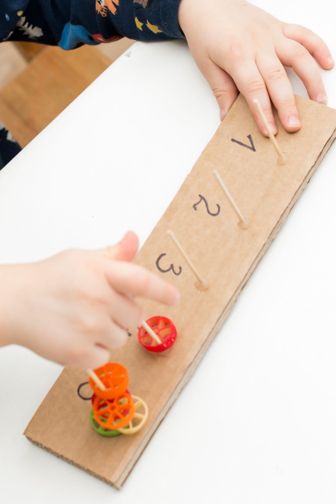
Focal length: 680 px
The real-world width of the wooden peg stick near (271,135) is close to 0.3 cm.
In reality, the red pasta wheel near (161,331) is 2.3 cm wide.
The red pasta wheel near (161,331) has a depth from the camera of 41.2 cm.
From where the picture was taken, the stack of pasta wheels is about 38.0 cm away.
